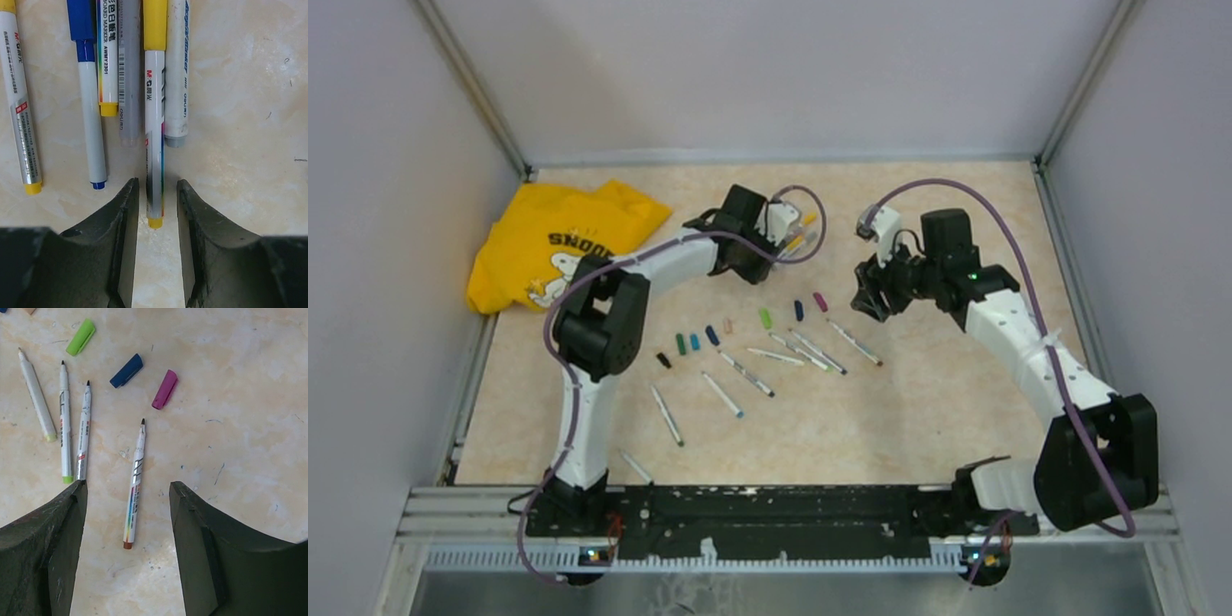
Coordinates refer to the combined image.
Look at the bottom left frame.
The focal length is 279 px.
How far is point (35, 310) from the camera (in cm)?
31.7
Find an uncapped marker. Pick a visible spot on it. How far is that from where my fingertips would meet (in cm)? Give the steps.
Where the fingertips would meet: at (129, 485), depth ~ 14.9 cm
Uncapped marker: at (135, 481), depth ~ 28.6 cm
Ahead = object depth - fingertip depth = 28.6 - 14.9 = 13.7 cm
Right of the fingertips ~ 0.3 cm
Down from the fingertips ~ 1.4 cm
Total distance = sqrt(ahead**2 + right**2 + down**2) = sqrt(13.7**2 + 0.3**2 + 1.4**2) = 13.8 cm
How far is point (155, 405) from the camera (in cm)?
28.9
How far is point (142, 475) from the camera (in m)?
0.295
